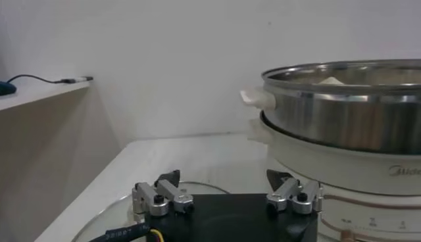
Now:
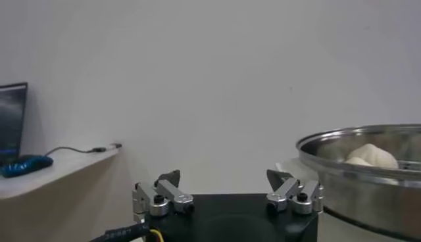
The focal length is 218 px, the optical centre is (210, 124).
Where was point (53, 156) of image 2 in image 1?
[16, 84]
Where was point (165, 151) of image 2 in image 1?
[138, 85]
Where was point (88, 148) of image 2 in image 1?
[55, 78]
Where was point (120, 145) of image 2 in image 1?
[91, 78]
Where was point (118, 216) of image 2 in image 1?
[94, 148]
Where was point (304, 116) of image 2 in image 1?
[279, 54]
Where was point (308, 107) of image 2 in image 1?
[283, 44]
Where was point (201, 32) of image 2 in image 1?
out of view
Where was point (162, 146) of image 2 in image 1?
[135, 80]
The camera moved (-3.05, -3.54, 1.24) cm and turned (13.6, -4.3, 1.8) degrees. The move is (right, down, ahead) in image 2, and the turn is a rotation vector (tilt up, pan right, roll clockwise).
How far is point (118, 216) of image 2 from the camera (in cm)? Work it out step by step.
In image 1: (94, 148)
Lens distortion: small
Corrected for the turn = (94, 148) rotated by (-13.6, 4.3, -1.8) degrees = (110, 204)
Disparity in y = 204 - 216 = -12 px
Pixels from centre = 204 - 124 = 80 px
Depth = (focal length × move down - pixels from centre × move ahead) / disparity = (218 × (-3.54) - 80 × 1.24) / (-12) = (-771.72 - 99.2) / (-12) = -870.92 / (-12) = 72.6 cm
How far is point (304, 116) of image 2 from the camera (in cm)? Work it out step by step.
In image 1: (279, 54)
Lens distortion: small
Corrected for the turn = (279, 54) rotated by (-13.6, 4.3, -1.8) degrees = (292, 105)
Disparity in x = 292 - 304 = -12 px
Pixels from centre = 292 - 210 = 82 px
Depth = (focal length × move right - pixels from centre × move ahead) / disparity = (218 × (-3.05) - 82 × 1.24) / (-12) = (-664.9 - 101.68) / (-12) = -766.58 / (-12) = 63.9 cm
